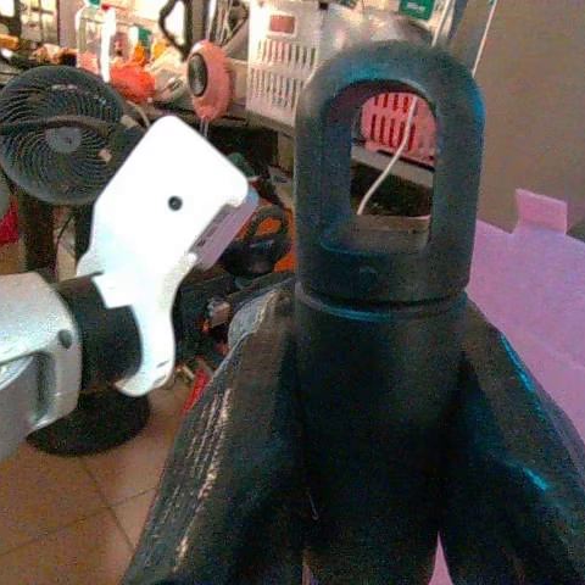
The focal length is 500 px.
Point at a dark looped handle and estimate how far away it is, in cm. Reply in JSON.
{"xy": [352, 258], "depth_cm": 6.0}
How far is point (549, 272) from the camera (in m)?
0.339
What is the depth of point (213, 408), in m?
0.063
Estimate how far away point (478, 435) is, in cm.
6.3
